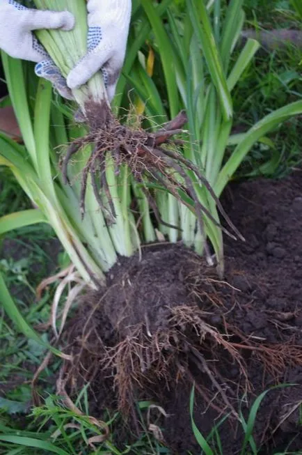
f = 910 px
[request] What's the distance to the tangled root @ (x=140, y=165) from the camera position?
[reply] The tangled root @ (x=140, y=165) sits about 1.3 m away.
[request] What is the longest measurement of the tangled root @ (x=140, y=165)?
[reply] It's about 0.3 m long.
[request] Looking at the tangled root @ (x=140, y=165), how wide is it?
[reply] About 0.2 m.
